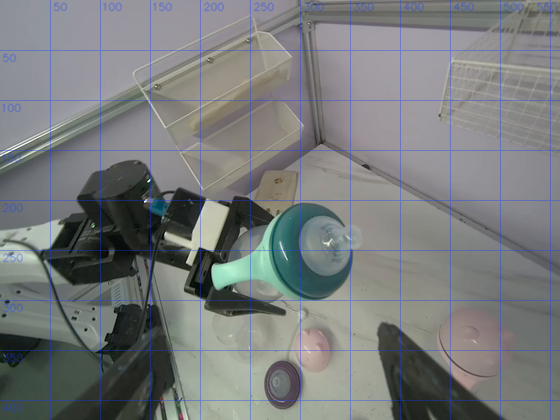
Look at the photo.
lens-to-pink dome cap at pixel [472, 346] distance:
11.4 inches
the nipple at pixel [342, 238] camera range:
6.2 inches
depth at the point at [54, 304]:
15.0 inches
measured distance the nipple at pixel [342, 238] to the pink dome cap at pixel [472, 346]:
10.2 inches
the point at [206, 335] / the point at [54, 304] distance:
11.5 inches
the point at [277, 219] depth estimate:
6.8 inches
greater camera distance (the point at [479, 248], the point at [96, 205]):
The point at [479, 248]
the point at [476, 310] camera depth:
12.2 inches
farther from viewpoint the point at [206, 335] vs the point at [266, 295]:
The point at [206, 335]
